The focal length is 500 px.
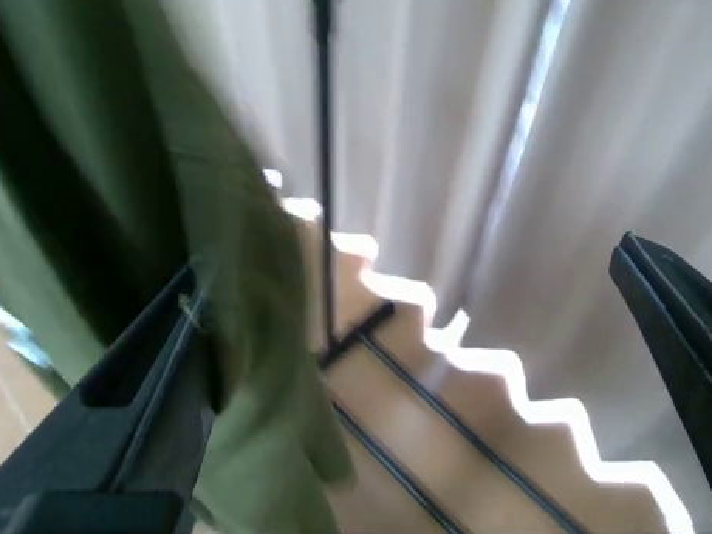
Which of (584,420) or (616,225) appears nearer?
(616,225)

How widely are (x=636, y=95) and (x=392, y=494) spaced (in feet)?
2.446

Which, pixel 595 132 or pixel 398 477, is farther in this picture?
pixel 398 477

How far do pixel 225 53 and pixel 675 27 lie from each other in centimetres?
77.3

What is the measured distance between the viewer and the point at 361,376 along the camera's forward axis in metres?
1.029

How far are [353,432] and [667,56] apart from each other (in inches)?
31.09

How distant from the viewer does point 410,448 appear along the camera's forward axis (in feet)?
3.090

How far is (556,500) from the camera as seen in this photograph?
87.1 cm

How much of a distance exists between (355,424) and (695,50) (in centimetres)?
80.2

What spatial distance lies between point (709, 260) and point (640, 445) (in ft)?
1.516

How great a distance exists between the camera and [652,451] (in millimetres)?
888

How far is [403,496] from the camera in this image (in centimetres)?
89.3

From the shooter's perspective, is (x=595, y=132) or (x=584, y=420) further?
(x=584, y=420)

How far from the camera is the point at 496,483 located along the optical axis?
895 millimetres

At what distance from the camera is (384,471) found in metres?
0.920

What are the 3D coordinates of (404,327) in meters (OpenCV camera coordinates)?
(0.108, 0.131, 1.086)

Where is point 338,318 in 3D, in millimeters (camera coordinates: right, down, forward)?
(-36, 112, 1110)

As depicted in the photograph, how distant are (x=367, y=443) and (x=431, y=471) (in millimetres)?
129

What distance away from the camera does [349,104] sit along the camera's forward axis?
856 millimetres

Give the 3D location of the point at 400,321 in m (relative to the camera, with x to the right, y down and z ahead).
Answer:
(0.099, 0.119, 1.097)

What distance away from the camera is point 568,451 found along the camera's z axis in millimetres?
919
